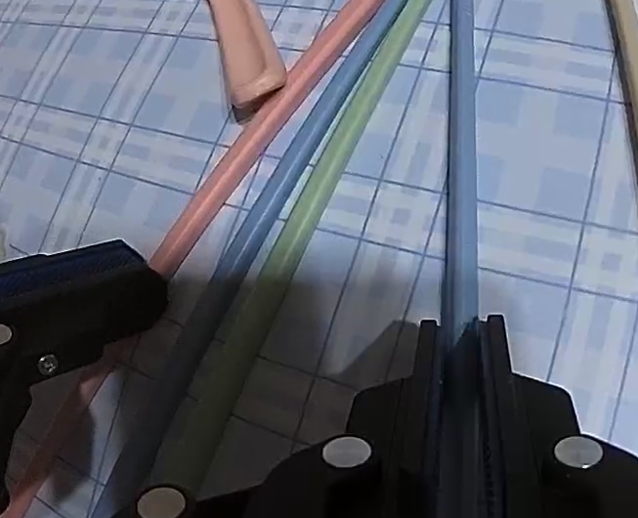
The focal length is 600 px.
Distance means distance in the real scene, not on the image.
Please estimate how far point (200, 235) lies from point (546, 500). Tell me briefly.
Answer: The Euclidean distance from point (200, 235) to point (546, 500) measures 116 millimeters.
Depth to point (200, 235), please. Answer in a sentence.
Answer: Seen from the camera, point (200, 235) lies at a depth of 164 millimeters.
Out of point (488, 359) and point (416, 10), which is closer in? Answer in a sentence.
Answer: In the comparison between point (488, 359) and point (416, 10), the closer to the camera is point (488, 359).
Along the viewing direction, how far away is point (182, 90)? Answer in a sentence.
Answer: Seen from the camera, point (182, 90) lies at a depth of 183 millimeters.
